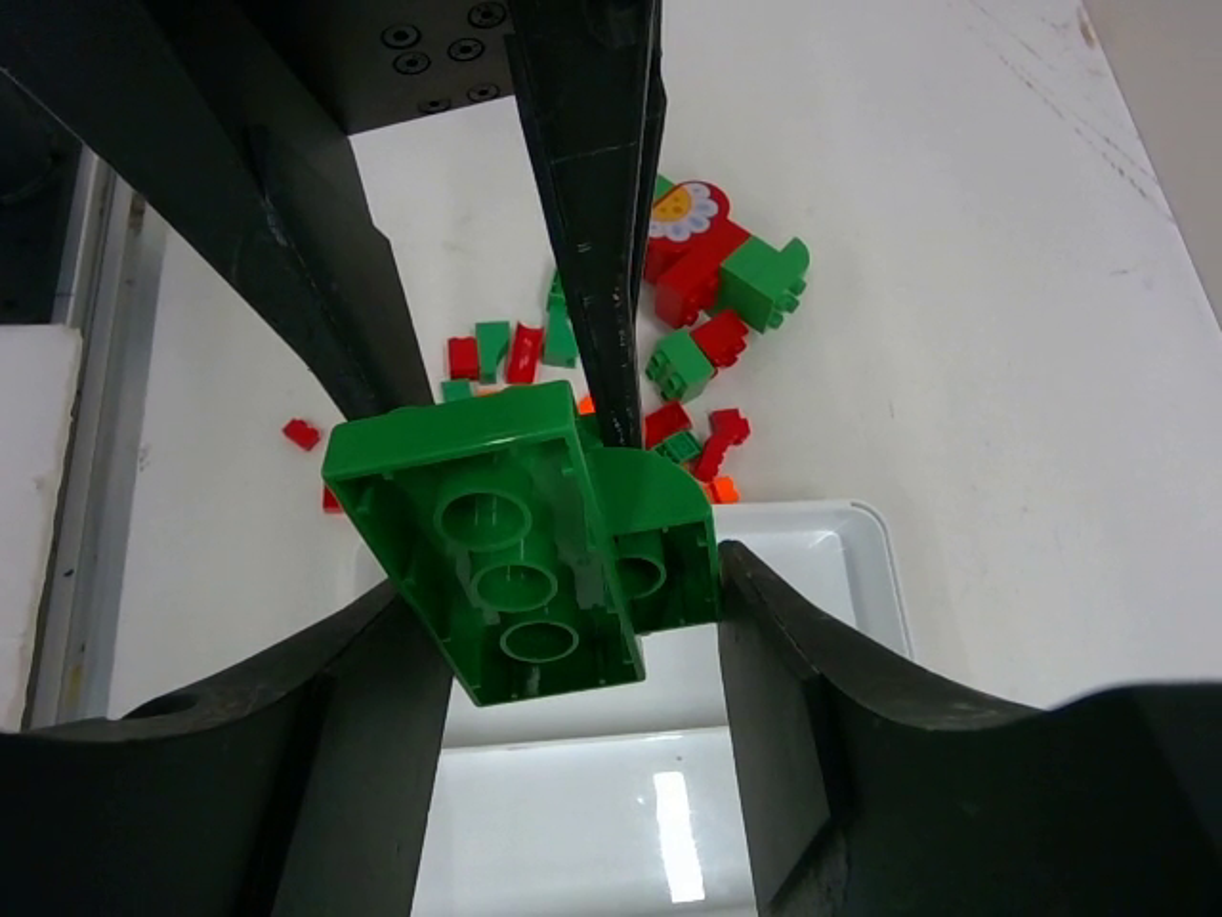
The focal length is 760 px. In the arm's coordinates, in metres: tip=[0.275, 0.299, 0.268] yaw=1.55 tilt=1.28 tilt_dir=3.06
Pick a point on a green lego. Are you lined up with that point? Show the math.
Green lego: at (541, 545)
Where the gripper would land if lowered vertically: (588, 561)
Offset right in the picture ≈ -0.013 m
Offset up in the picture ≈ -0.007 m (measured in the arm's xy plane; from this camera angle, the point appears above the landing spot)
Picture right, in the arm's axes = (cos(yaw), sin(yaw)) = (cos(1.55), sin(1.55)) = (0.021, 1.000)
Picture up, in the arm's axes = (-sin(yaw), cos(yaw)) = (-1.000, 0.021)
Move = offset right · picture right + offset up · picture up = -0.013 · (0.021, 1.000) + (-0.007) · (-1.000, 0.021) = (0.007, -0.013) m
Target = tip + move = (0.275, 0.299) + (0.007, -0.013) = (0.282, 0.286) m
Distance to move = √(0.007² + (-0.013)²) = 0.015 m
Lined up (within 0.02 m)? 0.015 < 0.02, so yes
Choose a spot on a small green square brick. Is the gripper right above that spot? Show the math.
Small green square brick: at (489, 333)
Where the gripper would land if lowered vertically: (588, 561)
Offset right in the picture ≈ -0.022 m
Offset up in the picture ≈ 0.192 m
Picture right, in the arm's axes = (cos(yaw), sin(yaw)) = (cos(1.55), sin(1.55)) = (0.021, 1.000)
Picture up, in the arm's axes = (-sin(yaw), cos(yaw)) = (-1.000, 0.021)
Move = offset right · picture right + offset up · picture up = -0.022 · (0.021, 1.000) + 0.192 · (-1.000, 0.021) = (-0.192, -0.018) m
Target = tip + move = (0.275, 0.299) + (-0.192, -0.018) = (0.083, 0.281) m
Distance to move = √((-0.192)² + (-0.018)²) = 0.193 m
Lined up (within 0.02 m)? 0.193 ≥ 0.02, so no
